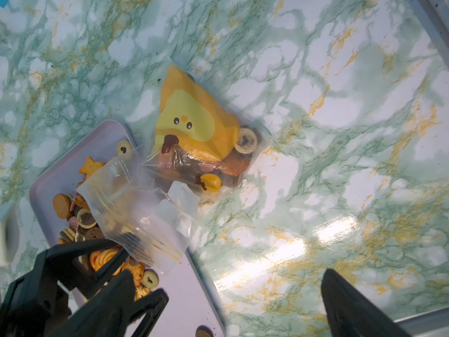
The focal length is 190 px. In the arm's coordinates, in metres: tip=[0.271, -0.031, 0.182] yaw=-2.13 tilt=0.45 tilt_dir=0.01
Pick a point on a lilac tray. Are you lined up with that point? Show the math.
Lilac tray: pixel (189, 311)
Spot straight below the gripper: (255, 200)
Error right in the image ≈ -0.098 m
Error up in the image ≈ -0.173 m
Image right, in the arm's axes = (cos(yaw), sin(yaw)) = (cos(-2.13), sin(-2.13)) = (-0.531, -0.848)
Image up, in the arm's axes = (-sin(yaw), cos(yaw)) = (0.848, -0.531)
Move = error right * image right + error up * image up = -0.098 * (-0.531, -0.848) + (-0.173) * (0.848, -0.531) = (-0.095, 0.175) m
New position = tip + move = (0.271, -0.031) + (-0.095, 0.175) = (0.176, 0.144) m
Distance to move = sqrt((-0.095)^2 + 0.175^2) = 0.199 m
Lined up (within 0.02 m)? 0.199 >= 0.02, so no
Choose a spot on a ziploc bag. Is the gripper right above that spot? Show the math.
Ziploc bag: pixel (209, 144)
Spot straight below the gripper: (255, 200)
Error right in the image ≈ -0.051 m
Error up in the image ≈ 0.067 m
Image right, in the arm's axes = (cos(yaw), sin(yaw)) = (cos(-2.13), sin(-2.13)) = (-0.531, -0.848)
Image up, in the arm's axes = (-sin(yaw), cos(yaw)) = (0.848, -0.531)
Move = error right * image right + error up * image up = -0.051 * (-0.531, -0.848) + 0.067 * (0.848, -0.531) = (0.084, 0.008) m
New position = tip + move = (0.271, -0.031) + (0.084, 0.008) = (0.355, -0.023) m
Distance to move = sqrt(0.084^2 + 0.008^2) = 0.084 m
Lined up (within 0.02 m)? 0.084 >= 0.02, so no
